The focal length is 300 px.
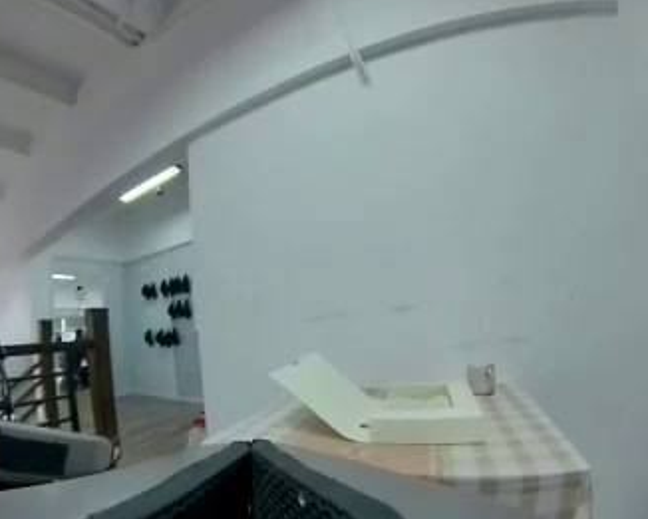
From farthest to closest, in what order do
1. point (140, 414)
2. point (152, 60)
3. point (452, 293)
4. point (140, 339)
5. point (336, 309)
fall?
point (140, 339) > point (140, 414) > point (152, 60) > point (336, 309) > point (452, 293)

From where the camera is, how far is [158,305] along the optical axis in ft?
13.624

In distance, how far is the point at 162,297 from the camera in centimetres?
413.0

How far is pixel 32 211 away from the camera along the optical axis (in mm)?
2468

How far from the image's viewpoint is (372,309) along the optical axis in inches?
43.61

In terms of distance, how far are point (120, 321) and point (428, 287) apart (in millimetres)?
5070

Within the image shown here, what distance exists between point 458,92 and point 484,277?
0.699m

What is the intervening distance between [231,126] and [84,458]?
164.4cm

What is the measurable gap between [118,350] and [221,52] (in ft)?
15.613

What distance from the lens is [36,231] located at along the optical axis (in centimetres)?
234.0

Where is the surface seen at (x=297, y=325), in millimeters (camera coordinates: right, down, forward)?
(-104, 266, 1204)

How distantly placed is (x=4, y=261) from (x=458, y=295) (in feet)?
17.374

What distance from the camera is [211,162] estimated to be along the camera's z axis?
1.504 meters

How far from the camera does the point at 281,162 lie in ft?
4.406

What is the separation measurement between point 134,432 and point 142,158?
2789mm

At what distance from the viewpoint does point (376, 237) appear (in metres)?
1.144

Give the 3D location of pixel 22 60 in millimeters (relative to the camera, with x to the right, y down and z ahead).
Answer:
(-2720, -2106, 1734)

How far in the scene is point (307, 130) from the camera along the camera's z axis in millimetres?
1318

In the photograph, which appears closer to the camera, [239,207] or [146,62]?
[239,207]

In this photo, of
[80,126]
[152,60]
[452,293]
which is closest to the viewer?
[452,293]

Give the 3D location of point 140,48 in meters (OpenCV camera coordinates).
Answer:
(-1.404, -1.831, 1.956)

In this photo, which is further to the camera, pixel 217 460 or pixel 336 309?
pixel 336 309

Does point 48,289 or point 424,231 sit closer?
point 424,231
